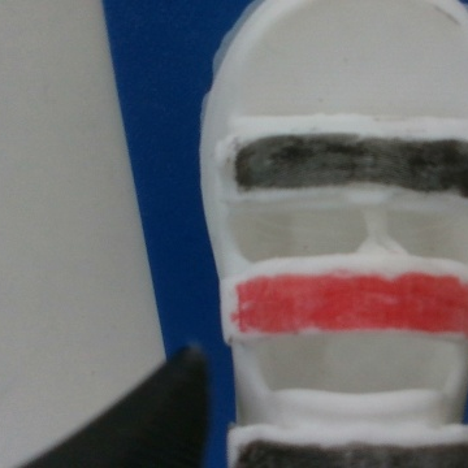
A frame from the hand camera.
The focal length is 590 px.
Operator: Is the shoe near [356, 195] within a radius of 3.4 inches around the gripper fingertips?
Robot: yep
